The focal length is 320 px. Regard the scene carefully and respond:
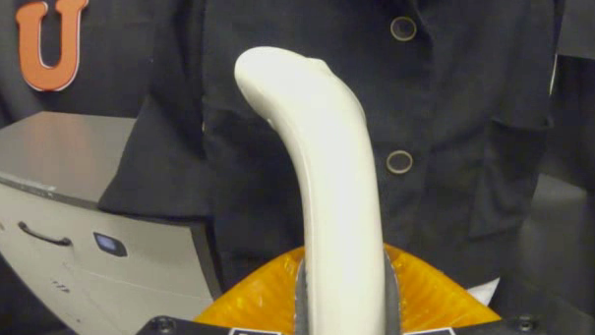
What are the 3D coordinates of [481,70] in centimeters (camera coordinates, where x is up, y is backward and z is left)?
(9.5, -23.3, -16.1)

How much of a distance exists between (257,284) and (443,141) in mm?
214

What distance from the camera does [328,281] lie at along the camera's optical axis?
98 mm

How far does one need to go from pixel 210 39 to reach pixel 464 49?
0.22m

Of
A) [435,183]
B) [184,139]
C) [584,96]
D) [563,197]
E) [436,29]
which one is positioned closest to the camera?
[436,29]

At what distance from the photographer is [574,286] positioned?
56.1 cm

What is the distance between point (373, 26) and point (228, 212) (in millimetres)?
216

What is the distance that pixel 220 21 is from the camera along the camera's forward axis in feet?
0.76

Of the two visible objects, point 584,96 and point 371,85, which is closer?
point 371,85

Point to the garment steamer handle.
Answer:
(327, 197)

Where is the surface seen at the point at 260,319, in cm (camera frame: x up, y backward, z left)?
(-5.6, -8.9, 1.4)

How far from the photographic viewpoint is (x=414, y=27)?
0.21m

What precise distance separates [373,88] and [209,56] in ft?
0.45

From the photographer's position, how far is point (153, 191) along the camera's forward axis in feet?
0.93

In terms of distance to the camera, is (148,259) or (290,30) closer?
(290,30)

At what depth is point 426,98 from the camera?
0.24m

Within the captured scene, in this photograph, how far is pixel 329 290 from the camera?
0.10m

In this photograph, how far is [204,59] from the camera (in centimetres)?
24.0
